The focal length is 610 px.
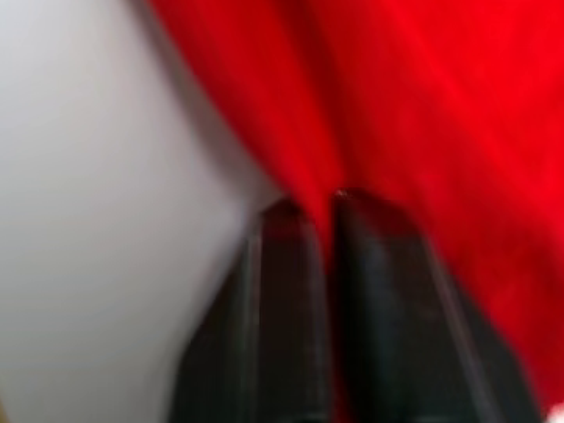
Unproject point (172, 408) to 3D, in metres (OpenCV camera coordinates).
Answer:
(-0.011, 0.020, 0.066)

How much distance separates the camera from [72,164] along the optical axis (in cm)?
9.5

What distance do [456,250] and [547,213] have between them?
0.017 m

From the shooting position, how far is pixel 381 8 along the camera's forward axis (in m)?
0.097

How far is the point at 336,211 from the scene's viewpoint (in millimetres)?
88

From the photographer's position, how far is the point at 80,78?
98mm

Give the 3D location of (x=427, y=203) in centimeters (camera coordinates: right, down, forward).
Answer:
(2.2, -0.1, 9.5)

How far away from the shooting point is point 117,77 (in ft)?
0.323

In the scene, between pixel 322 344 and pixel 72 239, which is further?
pixel 72 239

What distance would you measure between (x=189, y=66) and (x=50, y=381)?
0.166 feet

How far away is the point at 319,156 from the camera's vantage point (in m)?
0.090

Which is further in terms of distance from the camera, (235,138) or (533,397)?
(235,138)

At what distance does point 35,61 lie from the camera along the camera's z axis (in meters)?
0.098

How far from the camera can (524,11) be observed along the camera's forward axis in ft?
0.357

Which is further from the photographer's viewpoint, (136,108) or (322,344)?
(136,108)

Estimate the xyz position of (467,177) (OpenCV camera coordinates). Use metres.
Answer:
(0.029, -0.006, 0.096)

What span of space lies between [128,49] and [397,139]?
4.6 cm

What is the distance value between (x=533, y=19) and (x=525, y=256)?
0.149 ft

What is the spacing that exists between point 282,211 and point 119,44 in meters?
0.040

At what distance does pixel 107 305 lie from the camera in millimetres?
90

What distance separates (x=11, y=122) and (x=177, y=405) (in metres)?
0.055
